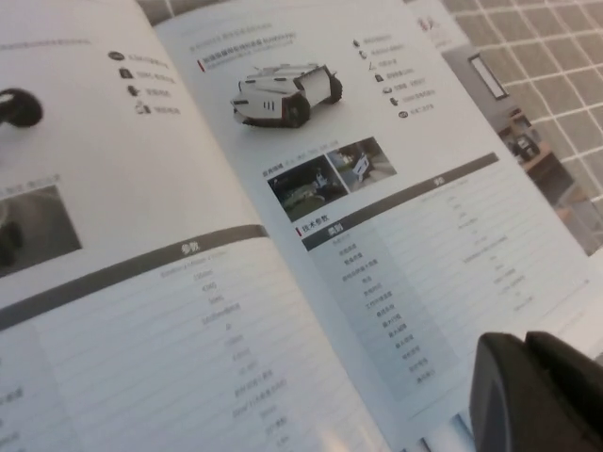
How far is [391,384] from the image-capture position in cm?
34.2

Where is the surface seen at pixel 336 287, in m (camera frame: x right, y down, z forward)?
(0.024, 0.033, 0.349)

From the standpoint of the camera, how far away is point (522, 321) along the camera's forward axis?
1.291 feet

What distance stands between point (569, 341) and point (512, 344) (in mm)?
325

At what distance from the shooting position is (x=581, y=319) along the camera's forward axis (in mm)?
420

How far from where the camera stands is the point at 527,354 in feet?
0.325

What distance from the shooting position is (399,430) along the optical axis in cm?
33.2

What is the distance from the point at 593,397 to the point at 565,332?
0.349 meters

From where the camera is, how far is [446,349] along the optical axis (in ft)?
1.181

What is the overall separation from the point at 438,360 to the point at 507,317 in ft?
0.227

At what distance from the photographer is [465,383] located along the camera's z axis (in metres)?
0.351

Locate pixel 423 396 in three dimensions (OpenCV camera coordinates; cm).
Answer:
(7.5, 9.8, 34.1)

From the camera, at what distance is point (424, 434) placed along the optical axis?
1.096 feet

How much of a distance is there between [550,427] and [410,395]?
0.275 m

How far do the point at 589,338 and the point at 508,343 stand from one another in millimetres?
359

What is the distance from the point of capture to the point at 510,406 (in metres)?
0.085

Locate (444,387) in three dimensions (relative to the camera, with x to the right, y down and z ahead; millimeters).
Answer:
(89, 94, 347)
